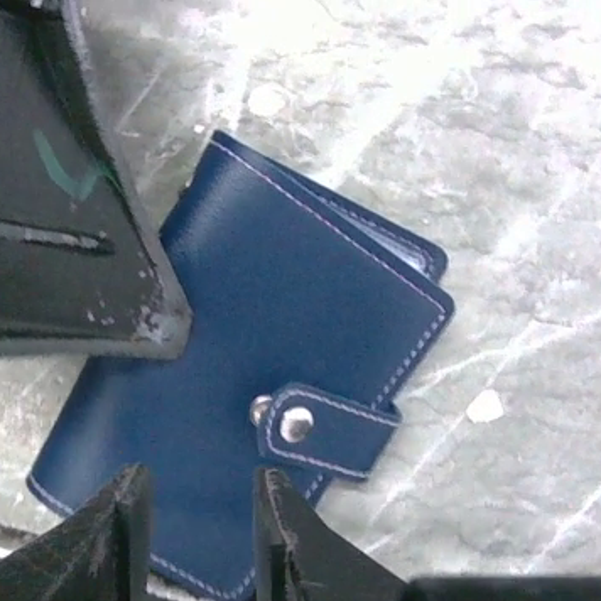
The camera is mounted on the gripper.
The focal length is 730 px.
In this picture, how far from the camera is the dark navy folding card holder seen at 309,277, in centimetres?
From the lens, the dark navy folding card holder seen at 309,277 is about 18.6 centimetres away.
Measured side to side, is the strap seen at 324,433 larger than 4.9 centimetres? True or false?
False.
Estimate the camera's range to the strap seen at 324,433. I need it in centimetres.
Looking through the camera, the strap seen at 324,433 is about 19.4 centimetres away.
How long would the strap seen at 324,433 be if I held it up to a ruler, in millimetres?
The estimated length of the strap seen at 324,433 is 37 millimetres.
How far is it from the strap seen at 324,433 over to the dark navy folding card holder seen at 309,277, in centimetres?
The direct distance between the strap seen at 324,433 and the dark navy folding card holder seen at 309,277 works out to 4.1 centimetres.
